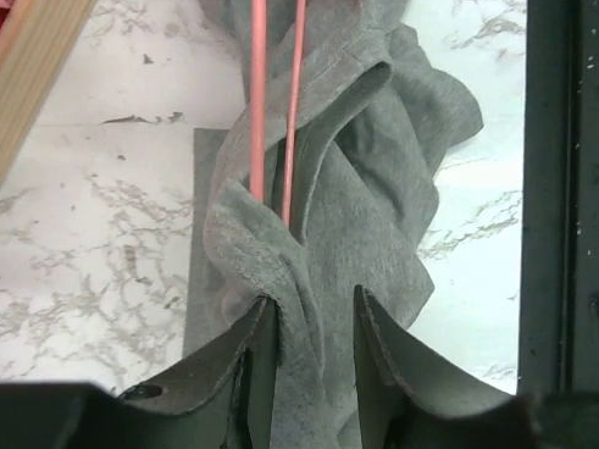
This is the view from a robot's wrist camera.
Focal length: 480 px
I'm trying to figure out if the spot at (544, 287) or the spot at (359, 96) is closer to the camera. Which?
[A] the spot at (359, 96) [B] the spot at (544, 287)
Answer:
A
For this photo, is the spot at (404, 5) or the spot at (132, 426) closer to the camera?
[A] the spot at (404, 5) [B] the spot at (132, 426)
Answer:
B
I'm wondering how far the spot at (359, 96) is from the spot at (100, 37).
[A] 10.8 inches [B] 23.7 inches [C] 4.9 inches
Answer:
A
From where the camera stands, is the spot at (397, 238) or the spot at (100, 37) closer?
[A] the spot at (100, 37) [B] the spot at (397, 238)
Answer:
B
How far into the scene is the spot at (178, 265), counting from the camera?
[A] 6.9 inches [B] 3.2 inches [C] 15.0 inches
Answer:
C
